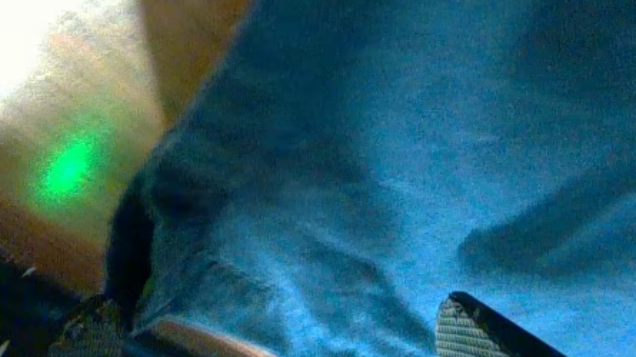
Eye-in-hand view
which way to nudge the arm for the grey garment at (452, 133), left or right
Right, as far as I can tell.
